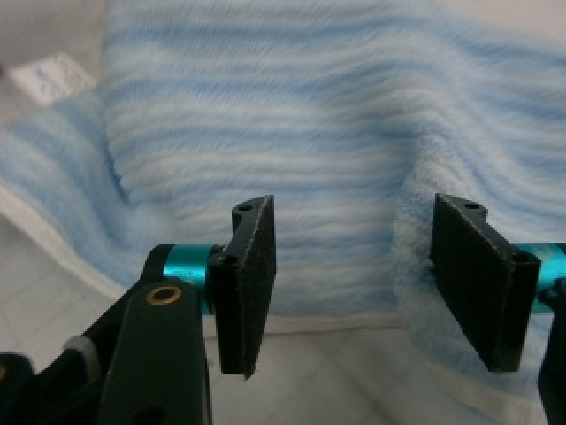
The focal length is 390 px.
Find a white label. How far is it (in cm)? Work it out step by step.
Pixel: (50, 78)
Edges: (21, 89), (82, 69)
Size in the image = sqrt((82 - 21)**2 + (89 - 69)**2) = 64 px
Actual size ~ 3.5 cm
Distance from the camera = focal length * actual size / size in the image = 390 * 3.5 / 64 = 21.3 cm
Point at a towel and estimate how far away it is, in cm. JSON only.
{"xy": [359, 105], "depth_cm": 16.2}
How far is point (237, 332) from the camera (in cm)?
7.3
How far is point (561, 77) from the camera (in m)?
0.183
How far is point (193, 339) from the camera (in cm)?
5.7
